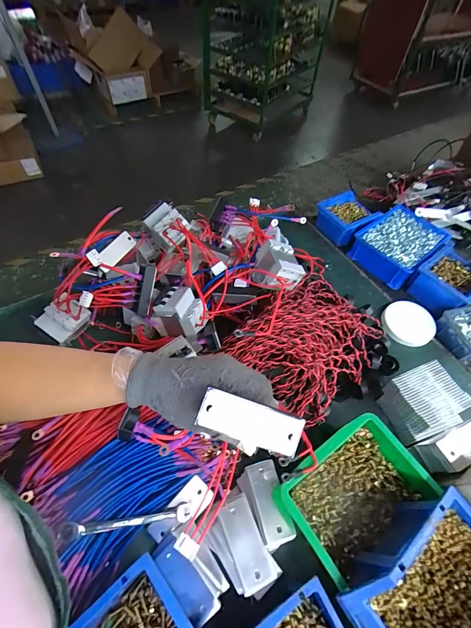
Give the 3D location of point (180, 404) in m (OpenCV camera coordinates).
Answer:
(-0.048, 0.079, 0.261)

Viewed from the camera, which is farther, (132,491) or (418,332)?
(418,332)

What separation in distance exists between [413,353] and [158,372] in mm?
515

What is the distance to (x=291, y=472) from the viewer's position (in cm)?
38.8

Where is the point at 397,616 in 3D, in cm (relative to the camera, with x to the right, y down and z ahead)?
(16.7, 31.2, 30.8)

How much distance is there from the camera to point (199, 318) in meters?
0.49

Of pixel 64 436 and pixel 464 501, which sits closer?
pixel 464 501

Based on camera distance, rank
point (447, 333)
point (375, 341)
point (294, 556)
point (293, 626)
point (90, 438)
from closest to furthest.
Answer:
point (293, 626)
point (294, 556)
point (90, 438)
point (375, 341)
point (447, 333)

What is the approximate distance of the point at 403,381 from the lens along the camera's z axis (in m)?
0.46

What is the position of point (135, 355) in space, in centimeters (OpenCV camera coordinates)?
(-9.4, 3.9, 28.0)

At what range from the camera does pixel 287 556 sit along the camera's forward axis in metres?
0.40

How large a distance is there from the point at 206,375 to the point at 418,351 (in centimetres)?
49.6

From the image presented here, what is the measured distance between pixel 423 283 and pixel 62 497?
74.2 centimetres

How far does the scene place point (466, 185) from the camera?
32.32 inches

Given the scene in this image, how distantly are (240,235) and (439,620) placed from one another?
0.62 meters

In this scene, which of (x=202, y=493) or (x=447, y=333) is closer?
(x=202, y=493)

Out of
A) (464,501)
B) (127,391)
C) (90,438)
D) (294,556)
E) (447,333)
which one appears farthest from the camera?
(447,333)

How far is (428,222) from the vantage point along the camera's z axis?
75.8 cm

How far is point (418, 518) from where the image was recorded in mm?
350

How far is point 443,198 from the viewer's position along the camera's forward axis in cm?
81.8

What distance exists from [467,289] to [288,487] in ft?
1.89

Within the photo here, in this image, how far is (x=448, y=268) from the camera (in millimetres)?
689

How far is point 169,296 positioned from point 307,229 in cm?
41.1
